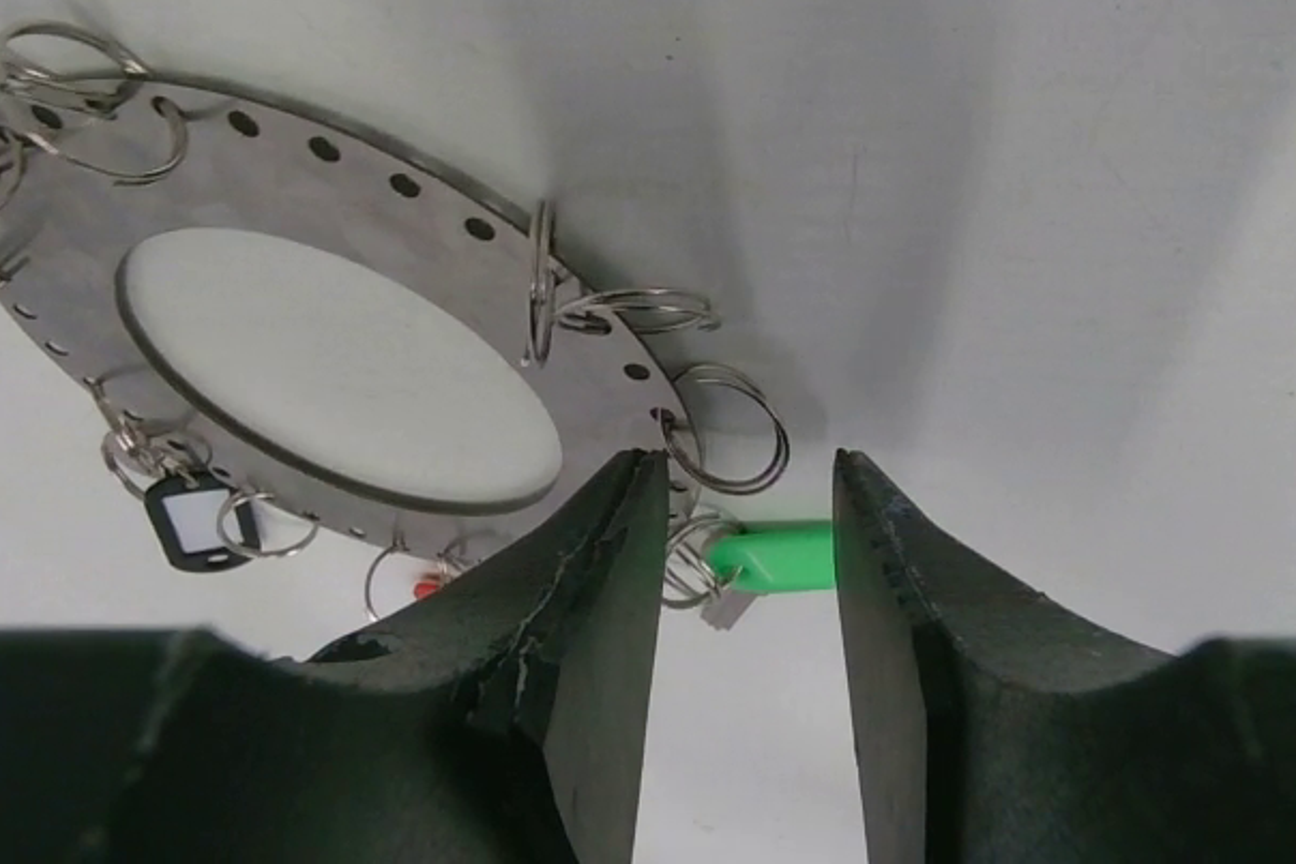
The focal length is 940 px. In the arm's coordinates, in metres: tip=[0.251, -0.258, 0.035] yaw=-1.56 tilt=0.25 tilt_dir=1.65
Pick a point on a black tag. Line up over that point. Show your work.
Black tag: pixel (185, 498)
Where the gripper would land: (764, 418)
Offset right in the picture ≈ -0.142 m
Offset up in the picture ≈ -0.067 m
Picture right, in the arm's axes = (cos(yaw), sin(yaw)) = (cos(-1.56), sin(-1.56)) = (0.011, -1.000)
Picture up, in the arm's axes = (-sin(yaw), cos(yaw)) = (1.000, 0.011)
Move = offset right * picture right + offset up * picture up = -0.142 * (0.011, -1.000) + (-0.067) * (1.000, 0.011) = (-0.069, 0.141) m
New position = tip + move = (0.251, -0.258) + (-0.069, 0.141) = (0.182, -0.117) m
Length of the move = sqrt((-0.069)^2 + 0.141^2) = 0.157 m
Lined up already (within 0.02 m)? 0.157 >= 0.02, so no
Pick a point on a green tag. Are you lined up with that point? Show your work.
Green tag: pixel (773, 558)
Where the gripper would land: (764, 418)
Offset right in the picture ≈ 0.003 m
Offset up in the picture ≈ -0.045 m
Picture right, in the arm's axes = (cos(yaw), sin(yaw)) = (cos(-1.56), sin(-1.56)) = (0.011, -1.000)
Picture up, in the arm's axes = (-sin(yaw), cos(yaw)) = (1.000, 0.011)
Move = offset right * picture right + offset up * picture up = 0.003 * (0.011, -1.000) + (-0.045) * (1.000, 0.011) = (-0.045, -0.003) m
New position = tip + move = (0.251, -0.258) + (-0.045, -0.003) = (0.206, -0.261) m
Length of the move = sqrt((-0.045)^2 + (-0.003)^2) = 0.045 m
Lined up (within 0.02 m)? 0.045 >= 0.02, so no
